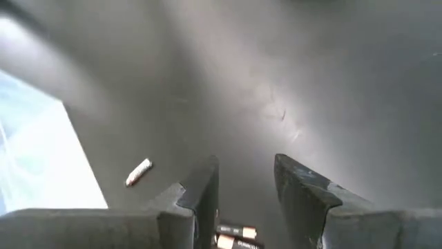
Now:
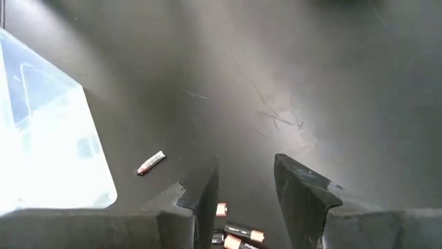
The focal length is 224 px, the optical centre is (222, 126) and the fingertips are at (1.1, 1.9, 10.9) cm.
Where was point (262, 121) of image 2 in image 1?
[247, 118]
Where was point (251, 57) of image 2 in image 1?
[230, 55]
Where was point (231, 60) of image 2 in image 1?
[211, 60]
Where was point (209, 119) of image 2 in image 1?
[194, 121]
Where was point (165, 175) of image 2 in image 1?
[155, 184]
